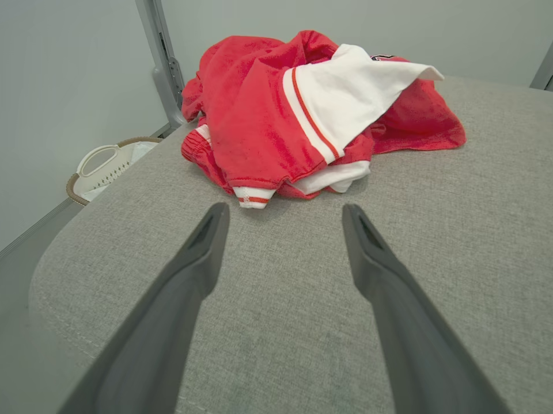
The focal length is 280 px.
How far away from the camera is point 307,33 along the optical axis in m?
0.310

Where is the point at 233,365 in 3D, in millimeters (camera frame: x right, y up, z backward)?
(-24, -89, -158)

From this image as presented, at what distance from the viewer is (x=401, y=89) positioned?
213 millimetres

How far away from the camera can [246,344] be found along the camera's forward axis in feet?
0.535

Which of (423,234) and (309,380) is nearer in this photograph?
(309,380)

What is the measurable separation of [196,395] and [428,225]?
0.181 metres

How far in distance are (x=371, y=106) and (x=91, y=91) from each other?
69.0cm

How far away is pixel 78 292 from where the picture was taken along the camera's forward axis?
0.197 m

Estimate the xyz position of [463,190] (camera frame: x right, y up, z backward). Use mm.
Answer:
(146, 13, -216)

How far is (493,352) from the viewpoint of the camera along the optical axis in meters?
0.147

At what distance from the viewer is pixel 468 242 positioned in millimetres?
186

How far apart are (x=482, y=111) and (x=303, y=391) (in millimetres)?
321

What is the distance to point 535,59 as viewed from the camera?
1.784 ft

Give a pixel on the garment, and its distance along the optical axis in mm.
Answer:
(277, 110), 230 mm

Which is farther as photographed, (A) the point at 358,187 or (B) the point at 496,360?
(A) the point at 358,187

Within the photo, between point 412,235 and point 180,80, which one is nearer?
point 412,235

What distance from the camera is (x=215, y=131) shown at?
222 millimetres

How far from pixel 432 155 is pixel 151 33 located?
0.803 meters

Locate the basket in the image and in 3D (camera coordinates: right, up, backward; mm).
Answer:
(103, 163), at (-418, 106, -674)
